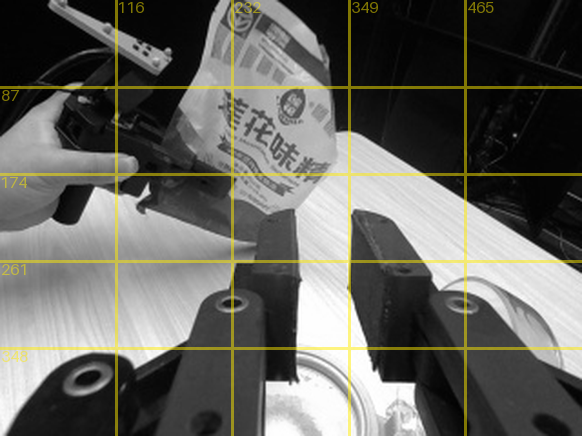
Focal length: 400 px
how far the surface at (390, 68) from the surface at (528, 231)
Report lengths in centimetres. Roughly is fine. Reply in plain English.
Roughly 87 cm in a straight line.

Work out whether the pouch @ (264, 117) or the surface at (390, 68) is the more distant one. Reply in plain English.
That's the surface at (390, 68).

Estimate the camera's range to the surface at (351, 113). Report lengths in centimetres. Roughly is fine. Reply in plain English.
Roughly 156 cm from the viewpoint.

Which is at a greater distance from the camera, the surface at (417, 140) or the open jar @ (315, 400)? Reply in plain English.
The surface at (417, 140) is further away.

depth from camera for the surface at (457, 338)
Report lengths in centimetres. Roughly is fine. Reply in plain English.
The surface at (457, 338) sits about 6 cm away.

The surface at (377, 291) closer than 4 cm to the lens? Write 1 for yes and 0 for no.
0

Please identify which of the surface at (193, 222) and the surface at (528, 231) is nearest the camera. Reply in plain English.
That's the surface at (193, 222).

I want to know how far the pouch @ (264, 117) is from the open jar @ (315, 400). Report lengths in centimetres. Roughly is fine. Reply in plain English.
I get 20 cm.

